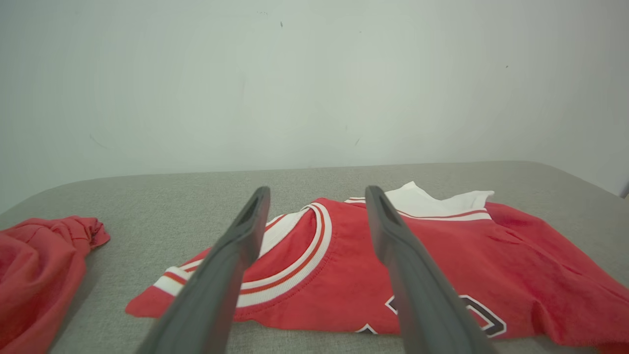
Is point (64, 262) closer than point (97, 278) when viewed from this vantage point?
Yes

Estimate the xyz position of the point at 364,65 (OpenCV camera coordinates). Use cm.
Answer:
(11.0, -27.7, 53.6)

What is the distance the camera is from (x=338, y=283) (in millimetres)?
201

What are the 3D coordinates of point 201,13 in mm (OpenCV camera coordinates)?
(-215, -330, 435)

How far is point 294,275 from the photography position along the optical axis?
0.20 meters

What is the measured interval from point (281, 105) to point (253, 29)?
0.510 ft

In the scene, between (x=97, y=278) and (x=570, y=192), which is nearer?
(x=97, y=278)

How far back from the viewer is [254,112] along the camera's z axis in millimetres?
540

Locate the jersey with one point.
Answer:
(442, 265)

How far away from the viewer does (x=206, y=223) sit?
289mm

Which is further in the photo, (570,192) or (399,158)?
(399,158)

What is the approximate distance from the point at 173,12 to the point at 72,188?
36.0 cm

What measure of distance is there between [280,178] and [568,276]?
1.176 ft

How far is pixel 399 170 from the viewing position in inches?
18.26

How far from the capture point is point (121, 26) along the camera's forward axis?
0.42 metres

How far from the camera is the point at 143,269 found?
0.23 meters

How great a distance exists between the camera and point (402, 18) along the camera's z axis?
19.80 inches

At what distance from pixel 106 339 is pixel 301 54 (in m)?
0.53
